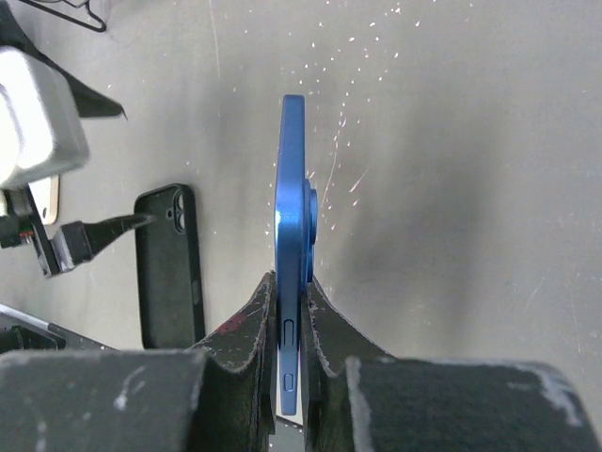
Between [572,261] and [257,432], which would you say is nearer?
[257,432]

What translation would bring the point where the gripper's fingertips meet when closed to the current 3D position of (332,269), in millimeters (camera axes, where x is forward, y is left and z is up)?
(101, -25, -7)

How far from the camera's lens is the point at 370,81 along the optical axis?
0.24 meters

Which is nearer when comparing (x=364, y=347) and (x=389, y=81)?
(x=364, y=347)

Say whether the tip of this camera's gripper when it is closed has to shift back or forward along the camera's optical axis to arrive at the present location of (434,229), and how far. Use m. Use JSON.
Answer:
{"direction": "forward", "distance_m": 0.067}

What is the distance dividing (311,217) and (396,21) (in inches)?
7.37

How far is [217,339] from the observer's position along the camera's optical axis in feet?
0.27

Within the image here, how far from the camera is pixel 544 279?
18.5 centimetres

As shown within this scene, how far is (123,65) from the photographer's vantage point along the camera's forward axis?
397mm

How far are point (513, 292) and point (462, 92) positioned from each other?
0.12 metres

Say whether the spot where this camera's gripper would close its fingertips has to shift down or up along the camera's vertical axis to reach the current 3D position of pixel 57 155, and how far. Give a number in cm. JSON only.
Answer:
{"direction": "up", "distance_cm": 4.7}

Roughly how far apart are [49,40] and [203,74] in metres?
0.33

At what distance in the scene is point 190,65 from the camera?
0.34m

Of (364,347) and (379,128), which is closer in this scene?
(364,347)

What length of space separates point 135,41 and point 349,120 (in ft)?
0.92

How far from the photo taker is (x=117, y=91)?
40.2cm

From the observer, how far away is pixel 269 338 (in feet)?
0.27

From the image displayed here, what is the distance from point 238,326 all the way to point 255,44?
0.886 feet

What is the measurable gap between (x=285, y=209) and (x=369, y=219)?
15.3 cm

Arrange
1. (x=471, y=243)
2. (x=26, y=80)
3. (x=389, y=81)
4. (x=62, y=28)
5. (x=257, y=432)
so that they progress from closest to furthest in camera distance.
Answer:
(x=257, y=432)
(x=26, y=80)
(x=471, y=243)
(x=389, y=81)
(x=62, y=28)

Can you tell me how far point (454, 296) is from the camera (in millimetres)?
208

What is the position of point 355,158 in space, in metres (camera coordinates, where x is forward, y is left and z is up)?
(0.245, -0.036, 0.047)

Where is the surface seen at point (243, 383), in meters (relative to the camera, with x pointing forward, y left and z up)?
(0.044, 0.007, -0.018)

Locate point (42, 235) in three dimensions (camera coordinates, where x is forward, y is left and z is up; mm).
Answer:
(220, 156, -4)

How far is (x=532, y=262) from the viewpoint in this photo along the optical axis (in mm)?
188

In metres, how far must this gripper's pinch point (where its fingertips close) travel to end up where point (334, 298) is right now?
0.11

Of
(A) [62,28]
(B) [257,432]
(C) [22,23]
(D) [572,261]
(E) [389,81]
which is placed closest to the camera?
(B) [257,432]
